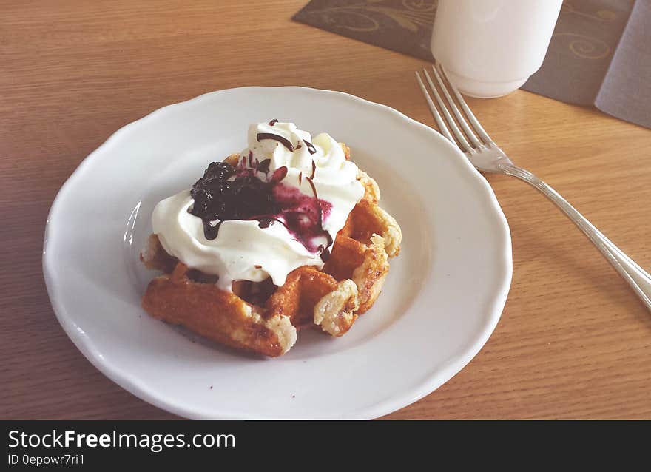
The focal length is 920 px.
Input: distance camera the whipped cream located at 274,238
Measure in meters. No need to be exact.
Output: 0.39m
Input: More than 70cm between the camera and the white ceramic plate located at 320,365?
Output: no
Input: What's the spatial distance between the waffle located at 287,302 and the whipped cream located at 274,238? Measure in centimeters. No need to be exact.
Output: 3cm
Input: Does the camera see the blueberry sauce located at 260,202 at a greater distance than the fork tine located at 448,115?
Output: no
